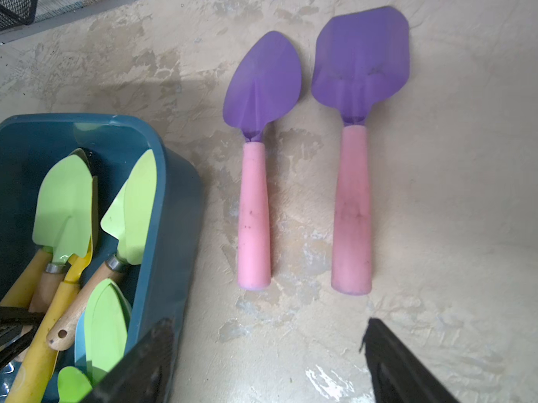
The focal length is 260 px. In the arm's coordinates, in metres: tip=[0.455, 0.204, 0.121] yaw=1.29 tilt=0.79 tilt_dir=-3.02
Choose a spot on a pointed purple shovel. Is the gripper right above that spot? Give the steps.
Pointed purple shovel: pixel (264, 88)
Where the gripper would land: (323, 302)
Gap right in the picture ≈ -0.033 m
Gap up in the picture ≈ 0.152 m
Picture right, in the arm's axes = (cos(yaw), sin(yaw)) = (cos(1.29), sin(1.29)) = (0.277, 0.961)
Picture up, in the arm's axes = (-sin(yaw), cos(yaw)) = (-0.961, 0.277)
Move = gap right * picture right + gap up * picture up = -0.033 * (0.277, 0.961) + 0.152 * (-0.961, 0.277) = (-0.155, 0.010) m
Goal = tip + move = (0.455, 0.204) + (-0.155, 0.010) = (0.300, 0.214) m
Distance to move = sqrt((-0.155)^2 + 0.010^2) = 0.155 m
Lined up (within 0.02 m)? 0.155 >= 0.02, so no
